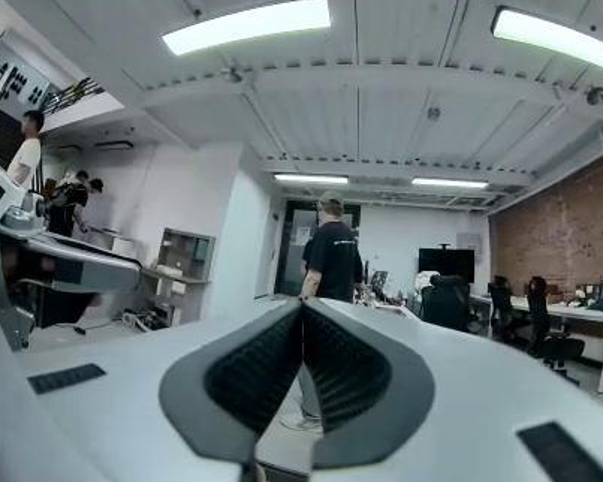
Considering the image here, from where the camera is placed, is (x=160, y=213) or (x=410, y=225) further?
(x=410, y=225)

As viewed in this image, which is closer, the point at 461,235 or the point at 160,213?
the point at 160,213

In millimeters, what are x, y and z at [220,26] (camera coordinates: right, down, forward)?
(-517, -1273, 948)

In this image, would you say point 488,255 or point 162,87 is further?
point 488,255

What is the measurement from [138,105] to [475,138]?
439.6 cm

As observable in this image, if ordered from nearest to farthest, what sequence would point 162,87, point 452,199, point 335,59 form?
point 335,59, point 162,87, point 452,199

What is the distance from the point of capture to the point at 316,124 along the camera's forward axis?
8.618 ft

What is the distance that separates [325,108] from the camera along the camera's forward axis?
227.1 centimetres

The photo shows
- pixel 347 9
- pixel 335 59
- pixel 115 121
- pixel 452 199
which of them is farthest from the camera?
pixel 452 199

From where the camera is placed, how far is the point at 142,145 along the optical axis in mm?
3663

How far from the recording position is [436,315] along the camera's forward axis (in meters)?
2.28

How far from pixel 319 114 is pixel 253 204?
199.9 centimetres

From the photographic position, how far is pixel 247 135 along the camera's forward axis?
3.11 m

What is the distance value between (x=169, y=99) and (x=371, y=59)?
2260 millimetres

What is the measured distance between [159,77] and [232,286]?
3.04m

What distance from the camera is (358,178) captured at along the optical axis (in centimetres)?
417.5

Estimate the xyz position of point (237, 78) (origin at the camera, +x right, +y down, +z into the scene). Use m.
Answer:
(-0.531, -1.267, 1.468)

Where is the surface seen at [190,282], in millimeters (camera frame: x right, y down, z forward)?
(-1336, 535, 2658)

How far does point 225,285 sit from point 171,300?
813mm

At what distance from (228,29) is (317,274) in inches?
64.52

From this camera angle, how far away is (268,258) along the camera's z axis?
193.52 inches

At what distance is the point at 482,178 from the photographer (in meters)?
2.98

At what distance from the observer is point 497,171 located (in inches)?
114.31
